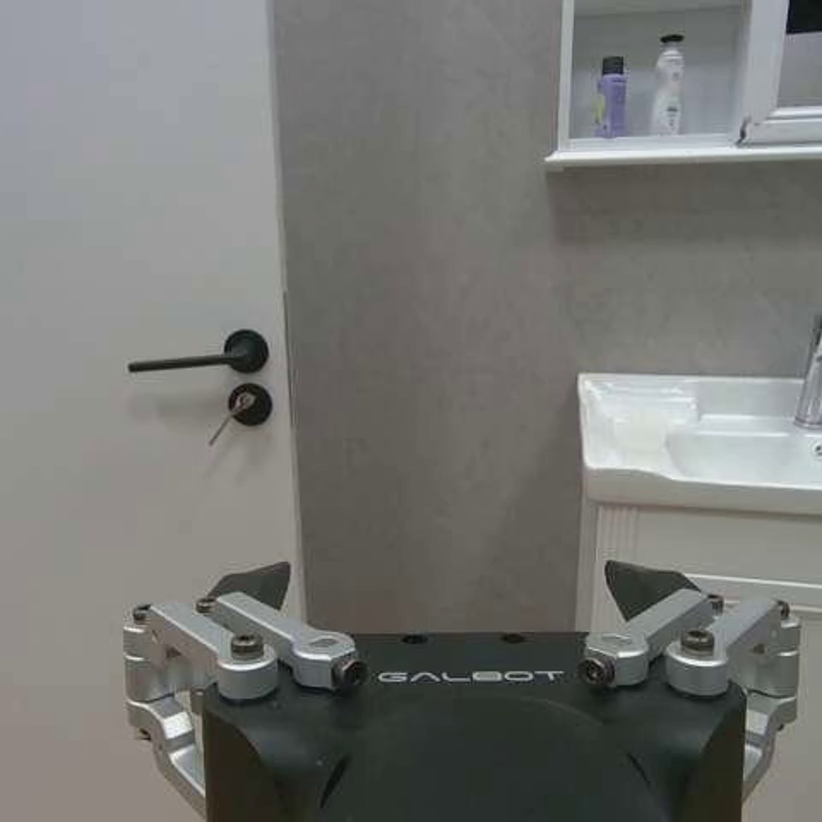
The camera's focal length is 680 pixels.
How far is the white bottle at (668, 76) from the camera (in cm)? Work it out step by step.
Physical span ≈ 13.2 cm
Endpoints: (666, 134), (670, 35)
Apparent span = √((670 - 666)² + (134 - 35)²) = 99 px
Depth = focal length · physical span / apparent span = 680 · 13.2 / 99 = 90.7 cm
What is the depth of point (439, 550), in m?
1.240
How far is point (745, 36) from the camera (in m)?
0.880
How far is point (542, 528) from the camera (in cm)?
116.3
